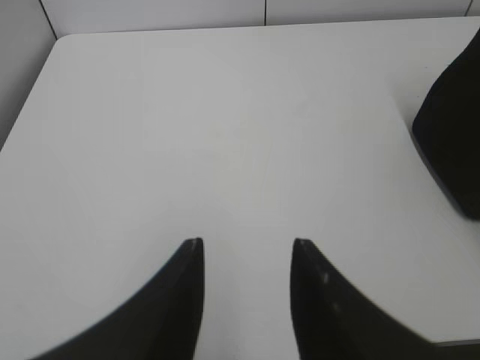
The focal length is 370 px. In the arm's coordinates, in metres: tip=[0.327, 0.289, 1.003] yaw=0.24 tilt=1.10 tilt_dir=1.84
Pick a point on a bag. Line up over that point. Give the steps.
Bag: pixel (454, 143)
Spot straight below the gripper: below the picture
Offset right in the picture ≈ 0.194 m
Offset up in the picture ≈ 0.206 m
Picture right, in the arm's axes = (cos(yaw), sin(yaw)) = (cos(0.24), sin(0.24)) = (0.971, 0.238)
Picture up, in the arm's axes = (-sin(yaw), cos(yaw)) = (-0.238, 0.971)
Move = offset right × picture right + offset up × picture up = 0.194 × (0.971, 0.238) + 0.206 × (-0.238, 0.971) = (0.139, 0.246) m
Target = tip + move = (0.327, 0.289) + (0.139, 0.246) = (0.466, 0.535) m
Length of the move = √(0.139² + 0.246²) = 0.283 m
Lined up before moving (within 0.02 m)? 0.283 ≥ 0.02, so no
